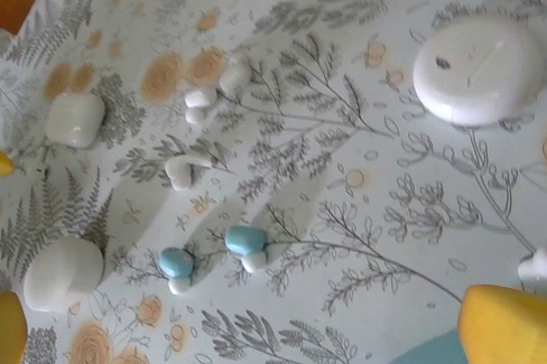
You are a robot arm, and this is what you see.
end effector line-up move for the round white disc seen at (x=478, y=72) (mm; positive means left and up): [-97, 24]
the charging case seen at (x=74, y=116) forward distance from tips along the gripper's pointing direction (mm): 250
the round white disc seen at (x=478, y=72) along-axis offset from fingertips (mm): 101
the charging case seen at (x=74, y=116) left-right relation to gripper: left
